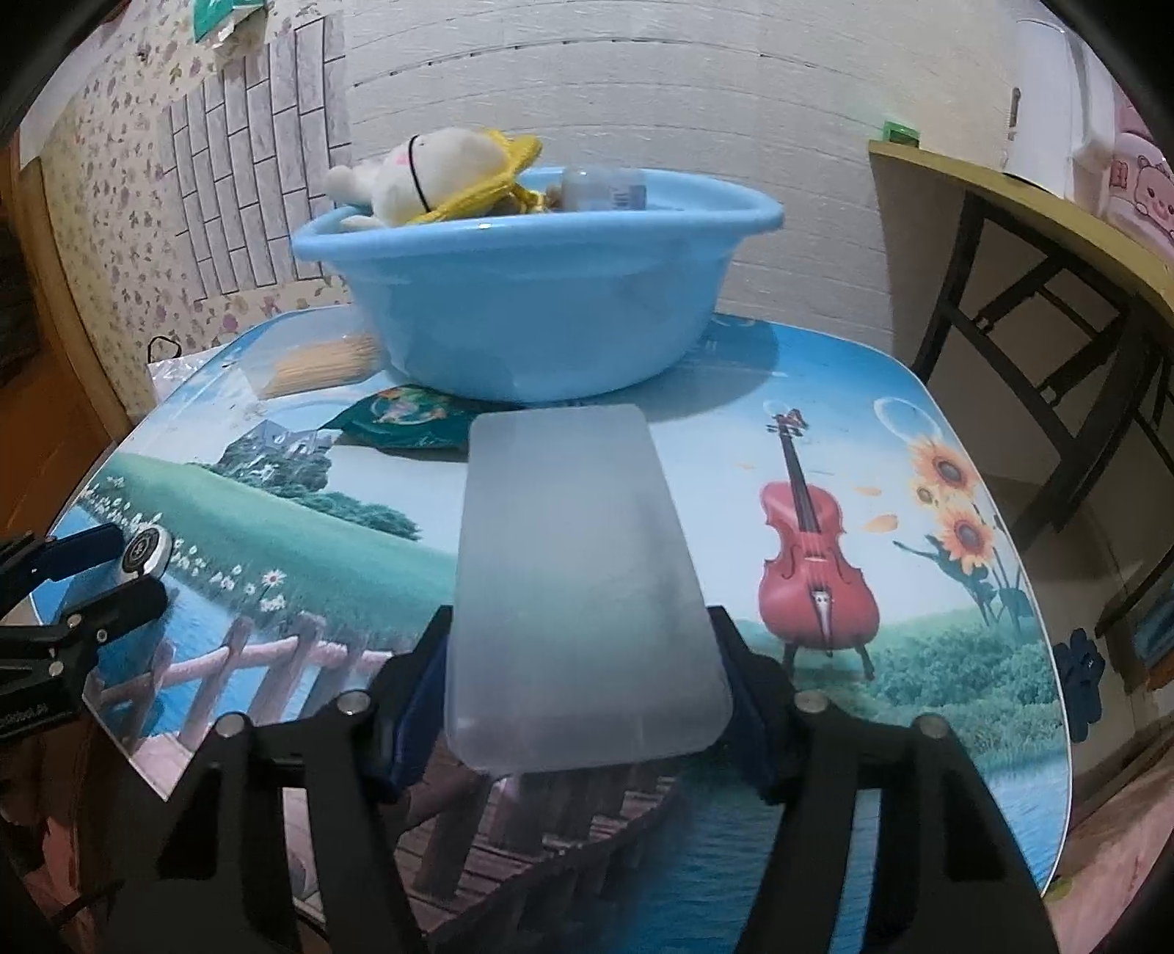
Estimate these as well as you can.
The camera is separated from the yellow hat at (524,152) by 8 in.
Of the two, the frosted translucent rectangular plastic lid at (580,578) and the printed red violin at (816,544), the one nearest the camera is the frosted translucent rectangular plastic lid.
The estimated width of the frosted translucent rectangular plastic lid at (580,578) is 2 in.
